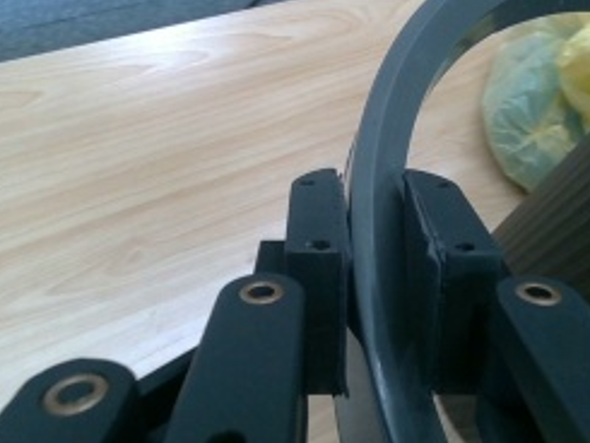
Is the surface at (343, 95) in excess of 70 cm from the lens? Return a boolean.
False
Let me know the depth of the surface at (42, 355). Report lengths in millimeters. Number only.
354
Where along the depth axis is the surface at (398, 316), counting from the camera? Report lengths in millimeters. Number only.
89
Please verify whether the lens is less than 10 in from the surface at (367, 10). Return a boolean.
False
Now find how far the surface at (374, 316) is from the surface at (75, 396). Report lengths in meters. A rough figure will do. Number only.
0.05
